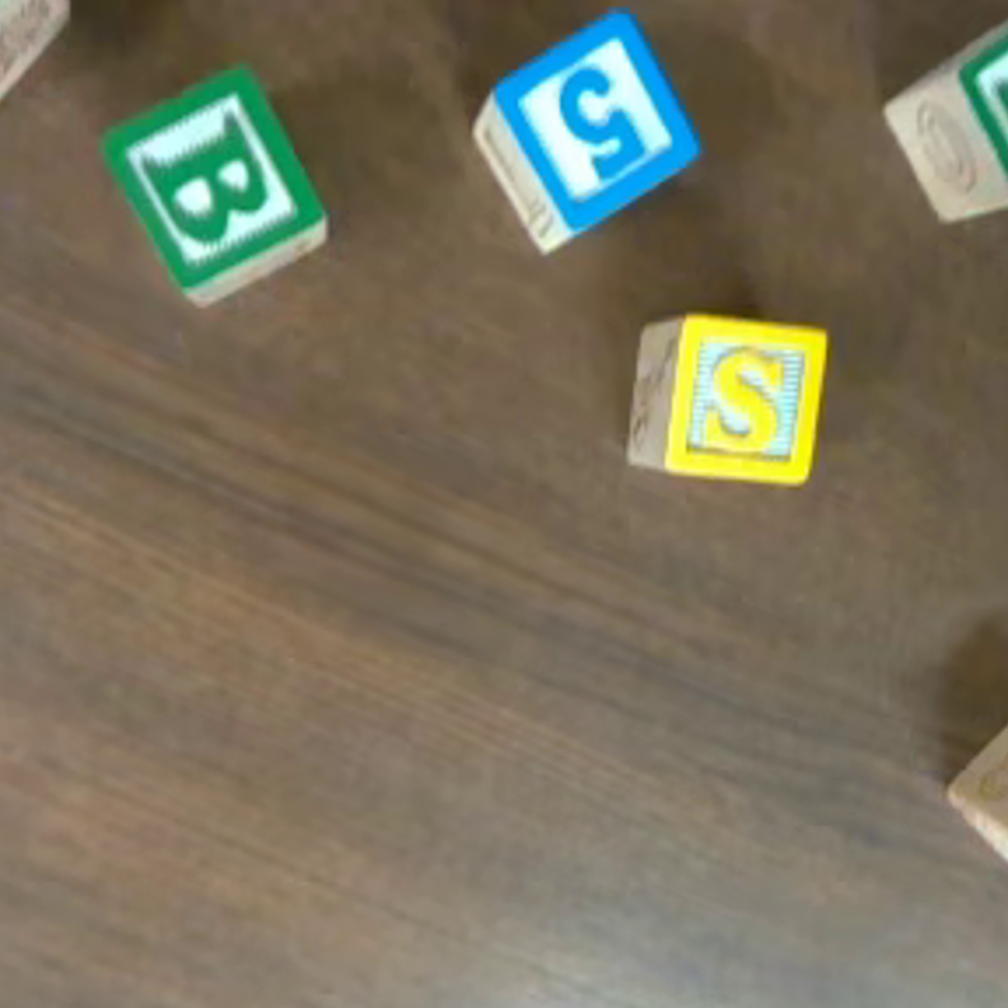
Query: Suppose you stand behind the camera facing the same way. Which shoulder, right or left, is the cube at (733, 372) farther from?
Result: left
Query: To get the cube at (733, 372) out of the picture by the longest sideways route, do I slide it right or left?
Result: left
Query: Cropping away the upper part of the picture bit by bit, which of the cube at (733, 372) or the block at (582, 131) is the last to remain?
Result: the cube
